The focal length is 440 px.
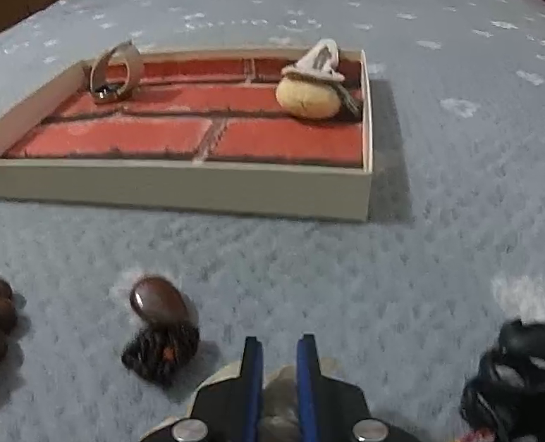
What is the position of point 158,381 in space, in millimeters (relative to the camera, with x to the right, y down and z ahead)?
(-49, 68, 172)

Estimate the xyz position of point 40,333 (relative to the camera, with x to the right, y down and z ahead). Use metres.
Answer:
(-0.122, 0.058, 0.199)

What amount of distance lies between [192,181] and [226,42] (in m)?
0.39

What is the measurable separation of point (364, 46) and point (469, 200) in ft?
1.15

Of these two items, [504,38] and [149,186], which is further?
[504,38]

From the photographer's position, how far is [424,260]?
0.732 ft

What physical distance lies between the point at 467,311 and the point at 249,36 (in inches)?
20.35

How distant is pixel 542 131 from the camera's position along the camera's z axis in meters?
0.33

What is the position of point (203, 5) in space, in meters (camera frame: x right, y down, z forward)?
(-0.150, -0.470, 0.854)

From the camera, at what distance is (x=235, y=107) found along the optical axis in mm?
386

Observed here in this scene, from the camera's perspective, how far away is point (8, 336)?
0.20 meters

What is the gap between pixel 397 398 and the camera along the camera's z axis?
162mm

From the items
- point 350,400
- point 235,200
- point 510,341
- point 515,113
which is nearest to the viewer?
point 350,400

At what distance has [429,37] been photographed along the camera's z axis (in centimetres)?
57.3

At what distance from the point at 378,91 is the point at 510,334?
1.054ft

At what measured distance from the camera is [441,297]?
0.20 metres

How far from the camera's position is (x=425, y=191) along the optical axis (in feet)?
0.89

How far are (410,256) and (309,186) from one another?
68 millimetres

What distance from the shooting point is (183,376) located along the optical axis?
0.588ft

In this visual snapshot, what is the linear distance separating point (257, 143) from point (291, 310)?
6.32 inches

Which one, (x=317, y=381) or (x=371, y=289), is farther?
(x=371, y=289)

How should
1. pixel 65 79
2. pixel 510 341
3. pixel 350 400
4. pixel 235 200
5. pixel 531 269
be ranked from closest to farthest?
pixel 350 400
pixel 510 341
pixel 531 269
pixel 235 200
pixel 65 79

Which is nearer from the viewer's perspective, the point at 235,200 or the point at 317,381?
the point at 317,381
